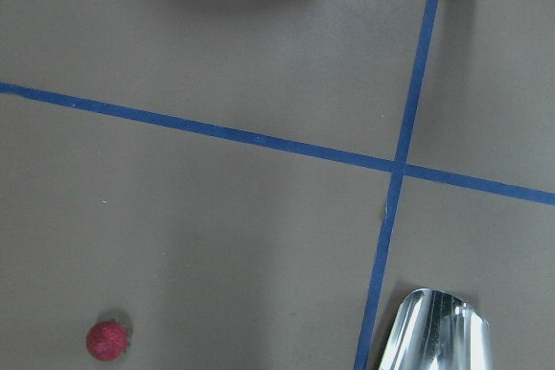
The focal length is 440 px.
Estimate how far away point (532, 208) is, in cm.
37.1
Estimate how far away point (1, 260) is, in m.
0.381
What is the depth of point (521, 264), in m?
0.368
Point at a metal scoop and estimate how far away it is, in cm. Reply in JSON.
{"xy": [435, 359], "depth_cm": 35.3}
